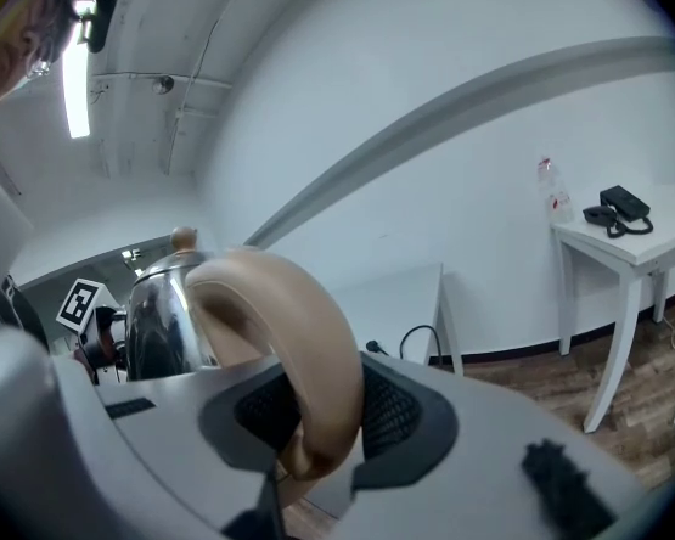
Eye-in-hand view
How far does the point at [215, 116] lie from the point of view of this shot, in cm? 147.4 centimeters
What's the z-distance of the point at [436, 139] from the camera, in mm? 733 millimeters
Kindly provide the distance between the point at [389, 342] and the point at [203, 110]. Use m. 2.697 meters
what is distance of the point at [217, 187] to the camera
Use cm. 183.2 centimeters
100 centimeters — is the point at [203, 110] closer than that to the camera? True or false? false
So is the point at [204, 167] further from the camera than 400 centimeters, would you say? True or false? false
